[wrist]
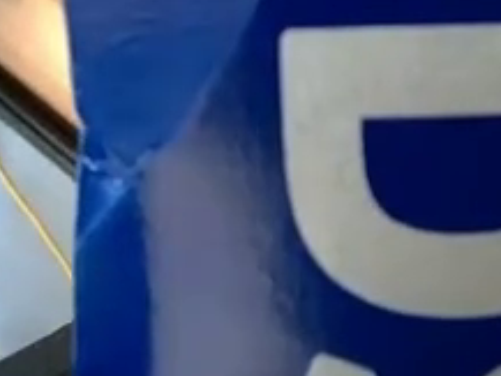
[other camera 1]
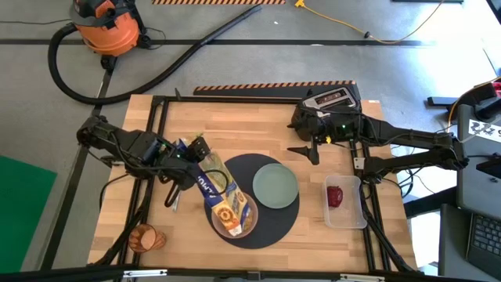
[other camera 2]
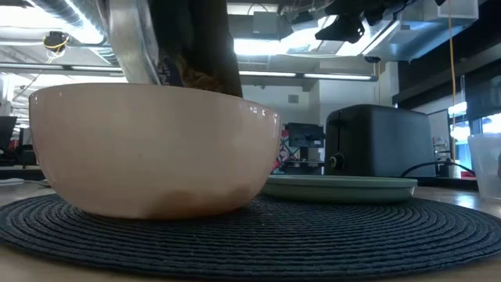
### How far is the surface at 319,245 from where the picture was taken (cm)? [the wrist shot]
5.8 cm.

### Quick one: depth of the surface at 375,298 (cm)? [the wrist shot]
5.7 cm.

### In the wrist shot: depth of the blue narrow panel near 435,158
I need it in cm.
5.5 cm.

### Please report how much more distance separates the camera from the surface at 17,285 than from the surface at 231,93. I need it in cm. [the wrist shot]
266.9 cm.

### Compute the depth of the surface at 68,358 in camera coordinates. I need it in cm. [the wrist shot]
7.0 cm.

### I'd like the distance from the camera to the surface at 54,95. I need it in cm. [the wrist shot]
61.6 cm.

